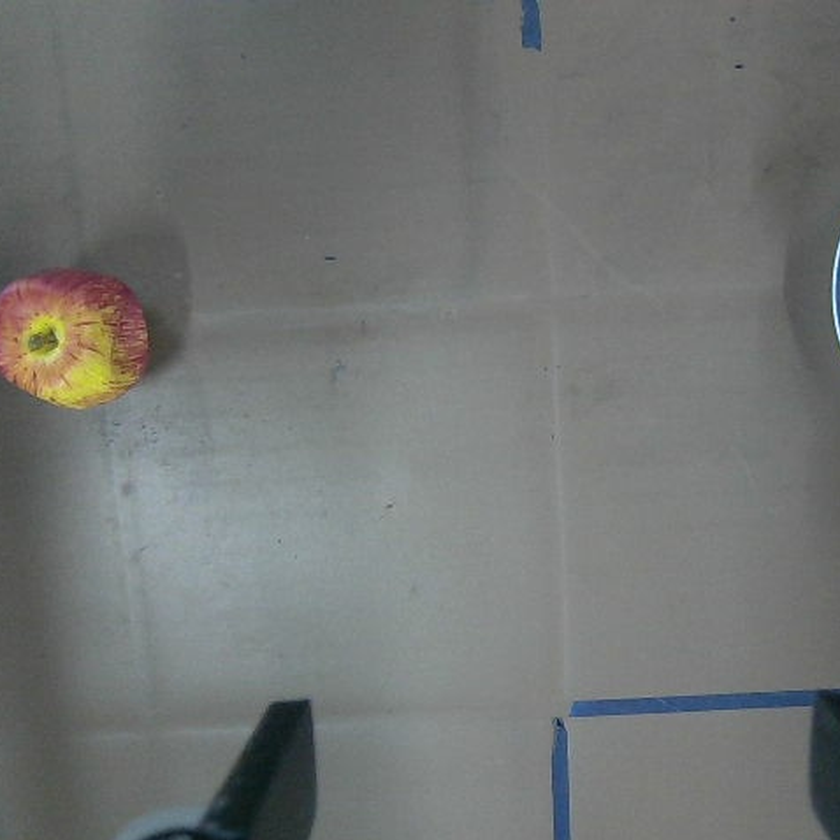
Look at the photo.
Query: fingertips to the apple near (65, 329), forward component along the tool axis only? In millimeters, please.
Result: 233
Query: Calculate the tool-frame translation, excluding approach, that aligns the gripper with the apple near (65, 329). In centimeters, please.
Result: left: 21.9, up: 7.9
